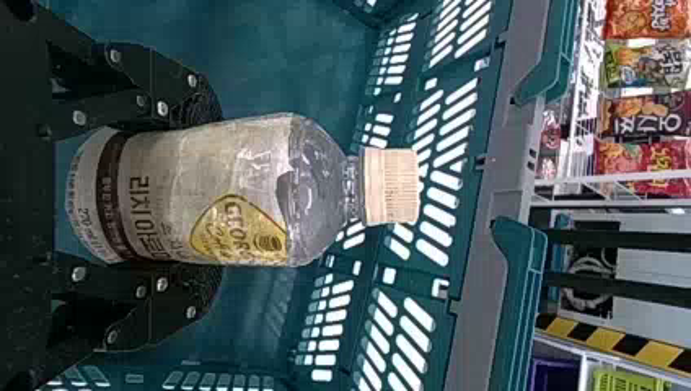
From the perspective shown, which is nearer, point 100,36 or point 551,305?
point 100,36

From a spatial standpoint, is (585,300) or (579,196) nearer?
(579,196)

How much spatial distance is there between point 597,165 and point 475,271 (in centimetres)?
110.8

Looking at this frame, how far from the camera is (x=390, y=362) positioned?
249 mm

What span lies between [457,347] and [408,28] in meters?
0.320

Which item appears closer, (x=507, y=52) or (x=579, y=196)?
(x=507, y=52)

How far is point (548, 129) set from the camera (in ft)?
4.288

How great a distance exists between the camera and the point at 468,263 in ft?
0.713

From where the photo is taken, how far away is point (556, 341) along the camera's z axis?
1.470m

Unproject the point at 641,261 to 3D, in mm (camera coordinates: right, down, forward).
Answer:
(1302, 303, 1571)

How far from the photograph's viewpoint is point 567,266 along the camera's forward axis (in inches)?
72.14

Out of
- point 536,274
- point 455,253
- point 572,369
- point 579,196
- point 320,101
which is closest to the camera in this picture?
point 536,274

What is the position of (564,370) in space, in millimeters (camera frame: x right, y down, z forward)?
(860, 711, 1409)

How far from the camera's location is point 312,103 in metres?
0.395

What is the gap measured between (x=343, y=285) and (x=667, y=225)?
1832 millimetres

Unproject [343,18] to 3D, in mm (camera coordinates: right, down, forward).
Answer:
(-9, -210, 422)

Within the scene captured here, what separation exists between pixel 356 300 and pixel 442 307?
0.095m

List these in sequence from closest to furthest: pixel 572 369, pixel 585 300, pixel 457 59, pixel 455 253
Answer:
pixel 455 253 → pixel 457 59 → pixel 572 369 → pixel 585 300

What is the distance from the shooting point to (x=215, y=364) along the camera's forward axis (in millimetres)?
331

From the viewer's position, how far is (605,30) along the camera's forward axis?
1.148 meters

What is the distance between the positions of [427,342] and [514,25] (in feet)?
0.736

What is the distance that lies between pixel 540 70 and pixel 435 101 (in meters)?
0.093

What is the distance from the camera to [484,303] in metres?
0.200
